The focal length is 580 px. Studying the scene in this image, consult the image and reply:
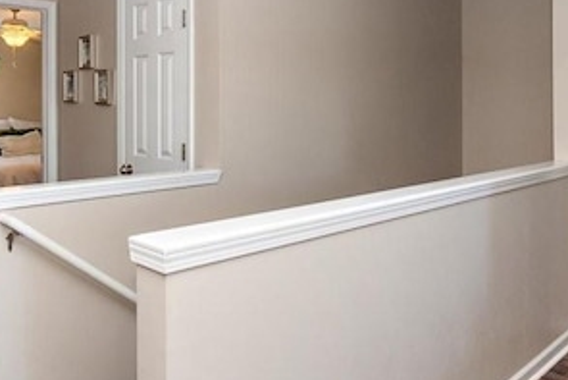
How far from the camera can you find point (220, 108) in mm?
2877

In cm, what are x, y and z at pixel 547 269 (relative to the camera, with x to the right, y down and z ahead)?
(130, 37, 317)

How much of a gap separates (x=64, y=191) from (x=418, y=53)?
2.98m

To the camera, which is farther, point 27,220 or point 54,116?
point 54,116

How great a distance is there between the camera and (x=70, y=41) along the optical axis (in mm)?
3861

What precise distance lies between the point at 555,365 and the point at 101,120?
2.89 metres

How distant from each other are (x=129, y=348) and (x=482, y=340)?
4.94 feet

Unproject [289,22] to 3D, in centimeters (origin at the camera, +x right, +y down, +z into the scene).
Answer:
(2, -95, 318)

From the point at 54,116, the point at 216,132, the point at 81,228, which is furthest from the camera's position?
the point at 54,116

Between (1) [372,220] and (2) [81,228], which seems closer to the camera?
(1) [372,220]

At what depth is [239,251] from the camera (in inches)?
58.1

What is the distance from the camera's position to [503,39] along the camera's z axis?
15.4ft

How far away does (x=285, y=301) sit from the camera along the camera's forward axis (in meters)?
1.63

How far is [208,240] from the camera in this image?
4.55ft

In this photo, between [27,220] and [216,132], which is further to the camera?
[216,132]

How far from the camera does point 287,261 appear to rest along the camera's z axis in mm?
1623

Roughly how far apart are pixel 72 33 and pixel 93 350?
2316mm

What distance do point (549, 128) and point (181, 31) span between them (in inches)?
117

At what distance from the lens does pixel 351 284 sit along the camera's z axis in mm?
1843

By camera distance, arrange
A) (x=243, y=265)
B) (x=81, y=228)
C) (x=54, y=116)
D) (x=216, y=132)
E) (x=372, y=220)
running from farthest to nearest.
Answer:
(x=54, y=116), (x=216, y=132), (x=81, y=228), (x=372, y=220), (x=243, y=265)

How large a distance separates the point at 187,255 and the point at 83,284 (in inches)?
49.9

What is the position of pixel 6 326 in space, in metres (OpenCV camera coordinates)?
(-1.06, 0.52, 2.18)

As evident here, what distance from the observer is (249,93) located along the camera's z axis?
9.85ft
